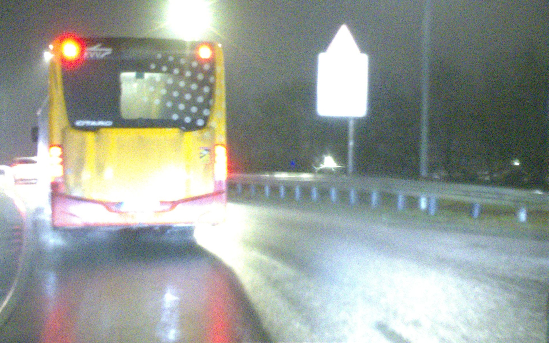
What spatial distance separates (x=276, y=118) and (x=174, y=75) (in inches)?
487

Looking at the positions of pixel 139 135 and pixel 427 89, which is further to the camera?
pixel 427 89

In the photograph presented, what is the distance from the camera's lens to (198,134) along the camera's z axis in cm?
1349

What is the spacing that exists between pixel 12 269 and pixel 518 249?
284 inches

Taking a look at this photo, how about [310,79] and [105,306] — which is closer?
[105,306]

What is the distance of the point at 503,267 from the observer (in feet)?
40.1

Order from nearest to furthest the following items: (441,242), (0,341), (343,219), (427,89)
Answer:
(0,341) → (441,242) → (343,219) → (427,89)

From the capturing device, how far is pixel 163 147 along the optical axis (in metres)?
13.4

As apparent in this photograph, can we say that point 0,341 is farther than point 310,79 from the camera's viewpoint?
No

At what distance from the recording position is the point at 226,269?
1357 cm

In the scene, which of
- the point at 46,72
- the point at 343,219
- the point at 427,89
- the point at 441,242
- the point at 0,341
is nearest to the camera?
the point at 0,341

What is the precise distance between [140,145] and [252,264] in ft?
7.34

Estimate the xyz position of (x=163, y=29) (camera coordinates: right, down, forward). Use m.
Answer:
(-1.47, -1.85, 13.20)

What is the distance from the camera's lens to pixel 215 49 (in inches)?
536

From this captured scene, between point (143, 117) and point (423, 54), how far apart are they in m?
13.6

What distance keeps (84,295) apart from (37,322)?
15.0 ft

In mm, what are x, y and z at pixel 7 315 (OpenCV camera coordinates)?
(-2424, 1345, 8963)

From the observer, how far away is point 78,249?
13210mm

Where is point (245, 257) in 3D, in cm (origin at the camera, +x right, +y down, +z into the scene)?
(-38, 123, 1350)

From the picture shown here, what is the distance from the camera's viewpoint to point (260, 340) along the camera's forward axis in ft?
25.5

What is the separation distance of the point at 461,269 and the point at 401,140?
13836mm

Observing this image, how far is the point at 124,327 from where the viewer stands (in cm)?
1324

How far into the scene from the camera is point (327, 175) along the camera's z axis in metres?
25.7
